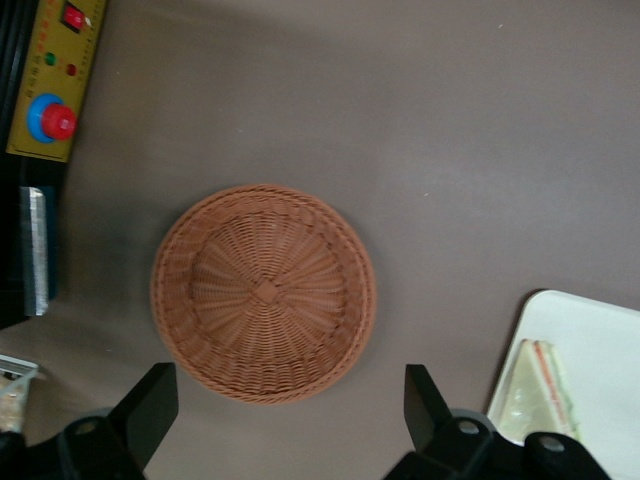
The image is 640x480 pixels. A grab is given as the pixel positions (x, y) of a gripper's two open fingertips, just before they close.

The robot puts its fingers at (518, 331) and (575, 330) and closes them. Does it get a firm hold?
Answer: No

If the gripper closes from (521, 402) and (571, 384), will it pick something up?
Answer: Yes

